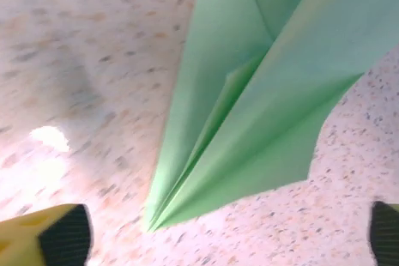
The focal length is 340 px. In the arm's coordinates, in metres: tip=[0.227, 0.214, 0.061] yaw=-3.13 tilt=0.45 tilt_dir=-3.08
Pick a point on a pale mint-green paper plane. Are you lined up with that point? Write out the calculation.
Pale mint-green paper plane: at (293, 50)
Where the gripper would land: (172, 129)
Error right in the image ≈ 0.052 m
Error up in the image ≈ 0.028 m
Image right, in the arm's axes = (cos(yaw), sin(yaw)) = (cos(-3.13), sin(-3.13)) = (-1.000, -0.012)
Image up, in the arm's axes = (-sin(yaw), cos(yaw)) = (0.012, -1.000)
Move = error right × image right + error up × image up = 0.052 × (-1.000, -0.012) + 0.028 × (0.012, -1.000) = (-0.052, -0.029) m
New position = tip + move = (0.227, 0.214) + (-0.052, -0.029) = (0.175, 0.185) m
Distance to move = √((-0.052)² + (-0.029)²) = 0.060 m
Lined up (within 0.02 m)? 0.060 ≥ 0.02, so no
